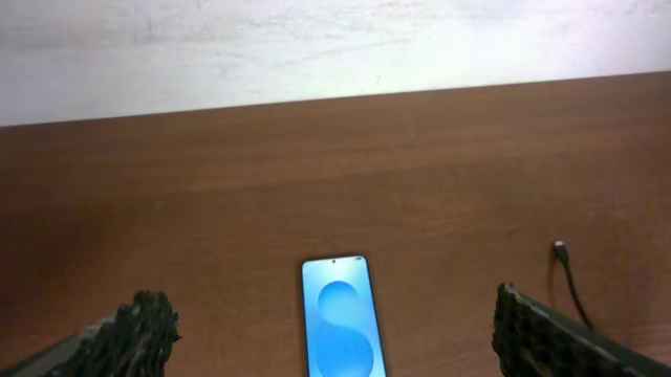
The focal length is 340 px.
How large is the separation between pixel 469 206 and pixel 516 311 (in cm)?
36.8

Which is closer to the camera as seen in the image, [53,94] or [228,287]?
[228,287]

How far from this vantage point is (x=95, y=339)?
67mm

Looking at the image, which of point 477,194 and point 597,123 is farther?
point 597,123

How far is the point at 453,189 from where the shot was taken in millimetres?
448

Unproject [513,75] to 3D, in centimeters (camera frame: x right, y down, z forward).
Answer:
(28.9, -18.6, 55.3)

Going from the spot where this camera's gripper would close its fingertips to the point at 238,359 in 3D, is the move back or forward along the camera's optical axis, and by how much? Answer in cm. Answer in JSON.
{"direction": "forward", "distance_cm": 23.8}

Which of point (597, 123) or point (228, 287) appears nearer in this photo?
point (228, 287)

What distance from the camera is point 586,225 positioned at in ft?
1.38

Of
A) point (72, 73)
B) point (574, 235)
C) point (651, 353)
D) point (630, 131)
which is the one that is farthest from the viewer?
point (630, 131)

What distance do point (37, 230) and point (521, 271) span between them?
0.57 meters

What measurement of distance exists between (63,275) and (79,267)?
0.02 metres

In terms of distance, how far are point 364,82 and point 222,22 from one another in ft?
0.71

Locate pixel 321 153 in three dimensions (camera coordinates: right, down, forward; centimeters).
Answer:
(-2.1, -5.0, 47.8)

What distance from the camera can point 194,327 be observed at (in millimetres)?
349

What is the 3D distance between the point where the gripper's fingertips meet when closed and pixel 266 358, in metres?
0.28

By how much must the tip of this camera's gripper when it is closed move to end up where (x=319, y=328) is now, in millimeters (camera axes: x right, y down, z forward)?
(-17, 109, 252)

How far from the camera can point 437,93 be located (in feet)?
1.80

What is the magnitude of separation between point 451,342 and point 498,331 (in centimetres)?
28.2

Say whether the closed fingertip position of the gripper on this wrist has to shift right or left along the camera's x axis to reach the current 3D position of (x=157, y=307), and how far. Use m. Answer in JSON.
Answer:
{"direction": "left", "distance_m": 0.046}

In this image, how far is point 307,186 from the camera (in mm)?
446

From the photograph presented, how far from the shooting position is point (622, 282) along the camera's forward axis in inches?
14.99

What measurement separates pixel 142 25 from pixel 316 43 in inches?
8.37

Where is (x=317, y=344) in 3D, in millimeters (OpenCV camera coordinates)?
(-19, 155, 339)

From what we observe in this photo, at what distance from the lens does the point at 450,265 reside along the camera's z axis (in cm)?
39.0

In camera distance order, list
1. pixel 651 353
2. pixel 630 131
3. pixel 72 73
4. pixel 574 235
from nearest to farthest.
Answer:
pixel 651 353
pixel 574 235
pixel 72 73
pixel 630 131

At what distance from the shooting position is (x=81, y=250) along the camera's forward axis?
393 mm
